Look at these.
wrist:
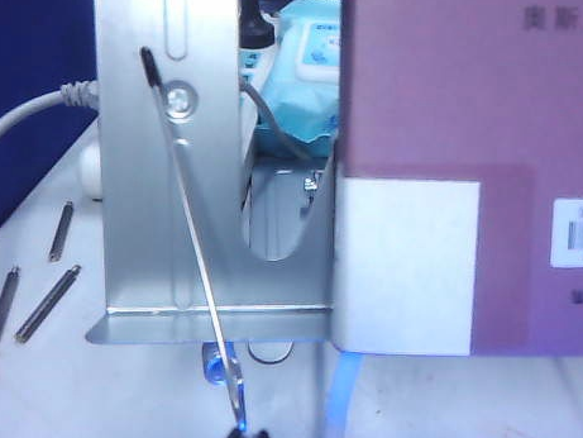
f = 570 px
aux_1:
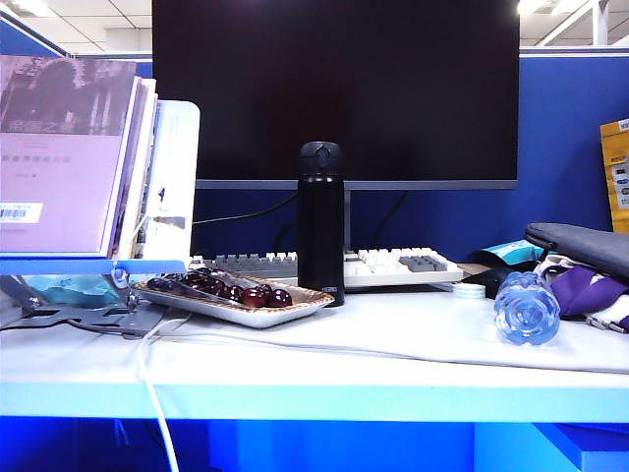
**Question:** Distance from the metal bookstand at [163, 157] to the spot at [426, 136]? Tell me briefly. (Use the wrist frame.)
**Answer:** Somewhere around 6.9 centimeters.

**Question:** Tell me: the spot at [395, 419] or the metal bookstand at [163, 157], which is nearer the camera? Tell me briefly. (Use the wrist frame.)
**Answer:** The metal bookstand at [163, 157] is nearer.

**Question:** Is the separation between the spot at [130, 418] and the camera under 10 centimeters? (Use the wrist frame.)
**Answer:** no

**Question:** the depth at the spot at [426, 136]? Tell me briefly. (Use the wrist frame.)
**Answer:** Somewhere near 13.3 centimeters.

